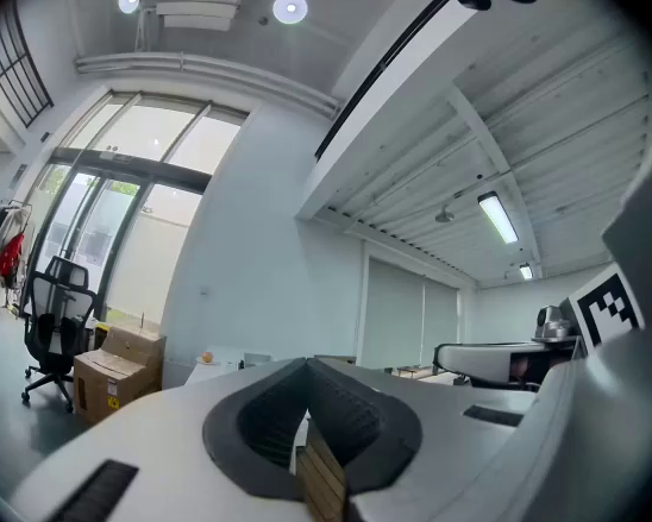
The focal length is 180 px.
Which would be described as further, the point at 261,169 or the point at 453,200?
the point at 261,169

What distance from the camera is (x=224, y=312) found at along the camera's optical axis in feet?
5.31

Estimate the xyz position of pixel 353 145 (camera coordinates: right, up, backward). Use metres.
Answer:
(0.219, 0.866, -1.221)

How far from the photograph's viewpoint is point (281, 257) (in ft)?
6.73

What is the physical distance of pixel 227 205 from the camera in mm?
1886

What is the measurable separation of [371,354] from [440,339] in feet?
7.17

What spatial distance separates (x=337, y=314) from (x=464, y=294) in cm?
420.4

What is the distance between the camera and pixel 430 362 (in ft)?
10.68

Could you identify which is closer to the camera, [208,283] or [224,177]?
[208,283]

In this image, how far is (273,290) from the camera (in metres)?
1.91

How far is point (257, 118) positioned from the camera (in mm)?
2389

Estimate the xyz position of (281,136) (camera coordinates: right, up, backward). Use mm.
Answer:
(-684, 2020, -2509)

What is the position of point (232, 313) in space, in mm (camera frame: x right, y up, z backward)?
(-954, -538, -1655)

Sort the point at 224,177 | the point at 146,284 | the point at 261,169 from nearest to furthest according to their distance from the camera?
1. the point at 146,284
2. the point at 224,177
3. the point at 261,169

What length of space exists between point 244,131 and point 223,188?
1128mm

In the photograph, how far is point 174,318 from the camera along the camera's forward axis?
136.3 cm

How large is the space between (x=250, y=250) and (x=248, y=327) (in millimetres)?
846

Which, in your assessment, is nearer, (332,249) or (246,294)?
(246,294)

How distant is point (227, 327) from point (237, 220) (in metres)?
1.19

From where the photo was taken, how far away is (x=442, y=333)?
11.903 feet

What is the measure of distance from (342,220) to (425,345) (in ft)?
9.94

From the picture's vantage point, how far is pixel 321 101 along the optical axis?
273.5 cm

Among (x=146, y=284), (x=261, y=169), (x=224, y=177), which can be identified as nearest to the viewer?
(x=146, y=284)
